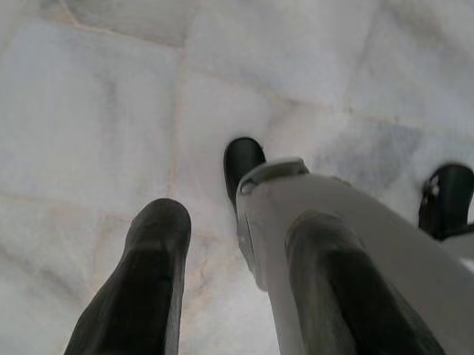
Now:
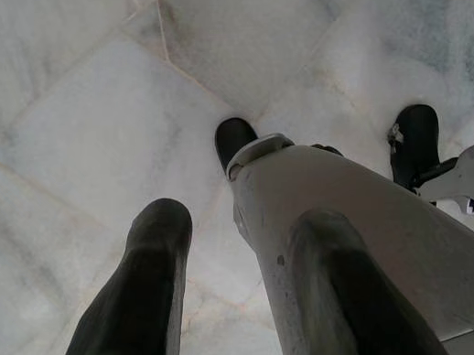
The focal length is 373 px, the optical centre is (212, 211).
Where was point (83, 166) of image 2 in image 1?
[41, 157]
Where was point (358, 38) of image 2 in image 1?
out of view
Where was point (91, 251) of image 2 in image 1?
[81, 237]
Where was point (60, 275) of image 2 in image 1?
[63, 273]
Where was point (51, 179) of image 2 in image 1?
[18, 182]
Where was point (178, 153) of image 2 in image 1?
[122, 107]
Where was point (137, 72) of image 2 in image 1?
[53, 47]
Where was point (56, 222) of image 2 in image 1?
[38, 222]
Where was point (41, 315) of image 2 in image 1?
[61, 320]
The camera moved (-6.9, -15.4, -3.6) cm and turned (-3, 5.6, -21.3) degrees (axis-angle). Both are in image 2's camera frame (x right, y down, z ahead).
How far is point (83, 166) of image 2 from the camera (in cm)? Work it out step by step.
Same point in image 1: (41, 157)
Lens distortion: small
Without the rotation = (41, 157) rotated by (3, -5.6, 21.3) degrees = (31, 65)
Shift in y = 65 - 166 = -101 px
Pixels from centre = 65 - 211 = -146 px
Depth = (focal length * move down - pixels from centre * move ahead) / shift = (373 * (-15.4) - (-146) * (-3.6)) / (-101) = (-5744.2 - 525.6) / (-101) = -6269.8 / (-101) = 62.1 cm
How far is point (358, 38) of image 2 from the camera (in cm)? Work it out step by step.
Same point in image 1: out of view, so can't triangulate
Depth: about 56.6 cm
